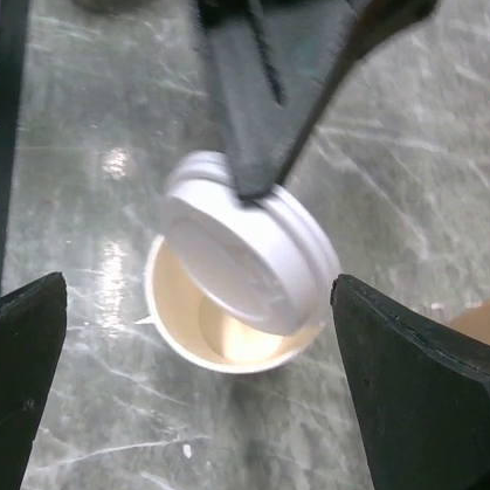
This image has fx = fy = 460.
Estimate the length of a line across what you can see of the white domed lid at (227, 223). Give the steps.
True size: about 8.5 cm
Endpoints: (174, 170), (324, 321)
Size in the image = sqrt((324 - 174)^2 + (321 - 170)^2) = 213 px
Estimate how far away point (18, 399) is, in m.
0.11
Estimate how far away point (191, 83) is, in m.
0.38
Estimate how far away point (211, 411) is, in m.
0.30
